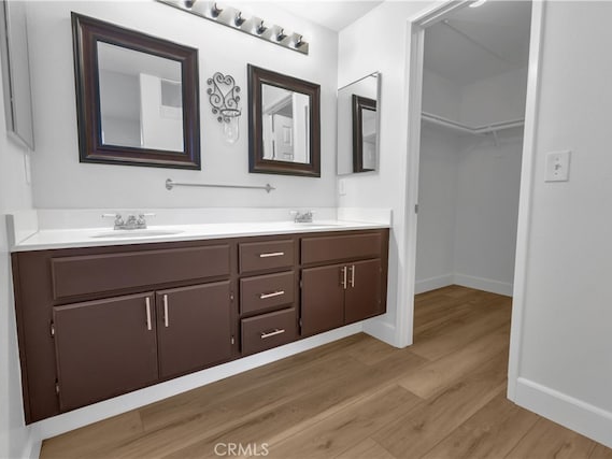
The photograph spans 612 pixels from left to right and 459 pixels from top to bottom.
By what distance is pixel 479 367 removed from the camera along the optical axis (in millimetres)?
1817

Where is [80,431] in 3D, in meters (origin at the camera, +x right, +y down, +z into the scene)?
(-0.97, 0.87, 1.24)

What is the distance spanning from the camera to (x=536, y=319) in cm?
146

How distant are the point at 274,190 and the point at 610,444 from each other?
2.06m

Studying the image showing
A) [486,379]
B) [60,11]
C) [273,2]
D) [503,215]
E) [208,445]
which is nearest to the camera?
[208,445]

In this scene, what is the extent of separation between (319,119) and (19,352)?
212 cm

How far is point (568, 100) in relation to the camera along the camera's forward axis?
1.32 meters

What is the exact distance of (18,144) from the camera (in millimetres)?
1149

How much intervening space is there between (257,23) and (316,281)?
1.73 meters

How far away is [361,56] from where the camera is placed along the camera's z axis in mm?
2213

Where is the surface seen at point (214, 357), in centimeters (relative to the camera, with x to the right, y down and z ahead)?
(-45, 62, 143)

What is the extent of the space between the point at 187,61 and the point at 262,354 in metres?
1.80

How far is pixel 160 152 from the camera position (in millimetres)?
1679

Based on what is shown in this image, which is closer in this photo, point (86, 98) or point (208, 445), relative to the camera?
point (208, 445)

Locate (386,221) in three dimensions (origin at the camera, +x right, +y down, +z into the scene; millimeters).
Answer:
(554, -53, 2090)

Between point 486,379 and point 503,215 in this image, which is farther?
point 503,215

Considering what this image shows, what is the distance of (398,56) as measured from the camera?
6.45 ft

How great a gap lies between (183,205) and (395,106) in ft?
4.95

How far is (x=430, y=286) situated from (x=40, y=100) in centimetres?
352

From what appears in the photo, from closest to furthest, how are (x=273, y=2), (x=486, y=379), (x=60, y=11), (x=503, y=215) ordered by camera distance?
1. (x=60, y=11)
2. (x=486, y=379)
3. (x=273, y=2)
4. (x=503, y=215)

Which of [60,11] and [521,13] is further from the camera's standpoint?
[521,13]

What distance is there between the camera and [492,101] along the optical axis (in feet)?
10.6

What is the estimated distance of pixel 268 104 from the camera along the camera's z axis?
2055 mm
